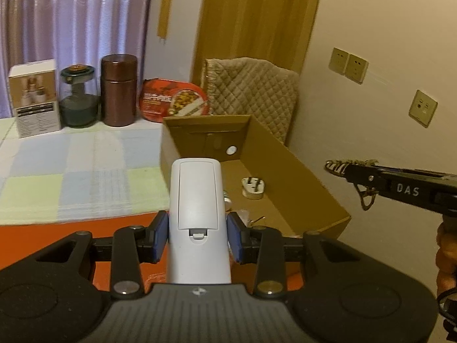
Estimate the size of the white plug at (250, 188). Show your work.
Real span ~ 4.9 cm
Edge pixels: (242, 188), (264, 188)
Span in pixels = 264 - 242 = 22 px
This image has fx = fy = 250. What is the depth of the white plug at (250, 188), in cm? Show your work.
Depth = focal length * real span / span in pixels = 250 * 4.9 / 22 = 55.7 cm
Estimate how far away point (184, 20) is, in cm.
82.0
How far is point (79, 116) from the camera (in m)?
0.631
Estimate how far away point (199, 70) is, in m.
0.807
